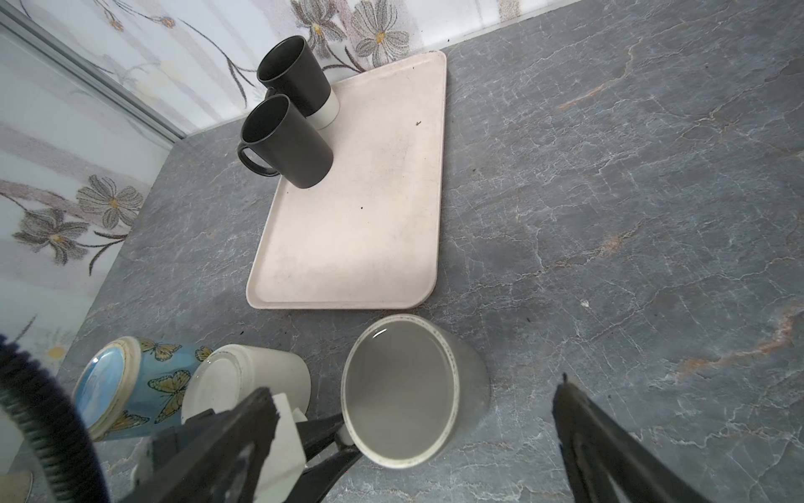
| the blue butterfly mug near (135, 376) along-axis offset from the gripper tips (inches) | 4.7 |
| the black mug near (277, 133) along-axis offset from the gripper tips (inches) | 12.4 |
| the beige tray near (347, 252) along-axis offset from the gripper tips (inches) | 10.0 |
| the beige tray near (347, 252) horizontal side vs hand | left |
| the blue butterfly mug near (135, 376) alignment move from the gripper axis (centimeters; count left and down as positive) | (24.8, 12.9) |
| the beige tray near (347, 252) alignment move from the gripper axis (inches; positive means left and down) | (3.1, 3.3) |
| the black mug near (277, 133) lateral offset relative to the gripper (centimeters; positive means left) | 16.5 |
